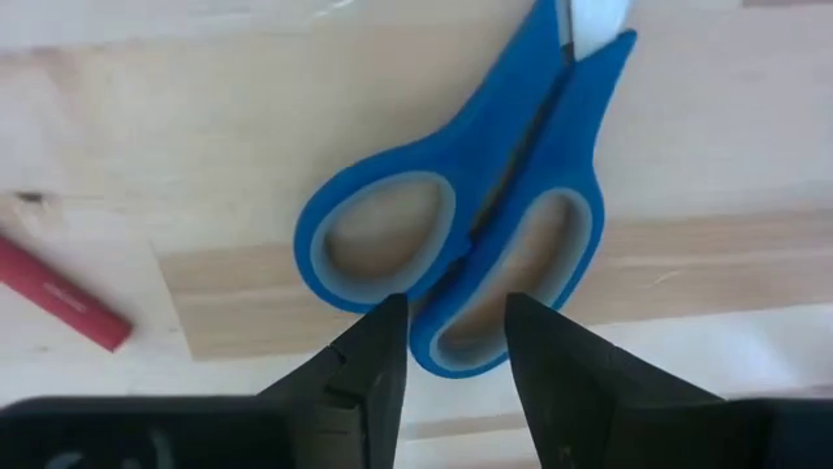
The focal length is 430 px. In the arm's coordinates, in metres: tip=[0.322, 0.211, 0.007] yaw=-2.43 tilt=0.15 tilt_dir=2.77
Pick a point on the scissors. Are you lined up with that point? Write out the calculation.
Scissors: at (464, 235)
Where the gripper would land: (451, 283)
Gap right in the image ≈ 0.003 m
Gap up in the image ≈ 0.014 m
Image right, in the arm's axes = (cos(yaw), sin(yaw)) = (cos(-2.43), sin(-2.43)) = (-0.757, -0.653)
Image up, in the arm's axes = (-sin(yaw), cos(yaw)) = (0.653, -0.757)
Move = gap right × image right + gap up × image up = 0.003 × (-0.757, -0.653) + 0.014 × (0.653, -0.757) = (0.007, -0.013) m
Target = tip + move = (0.322, 0.211) + (0.007, -0.013) = (0.329, 0.198) m
Length of the move = √(0.007² + (-0.013)²) = 0.015 m
Lined up (within 0.02 m)? 0.015 < 0.02, so yes
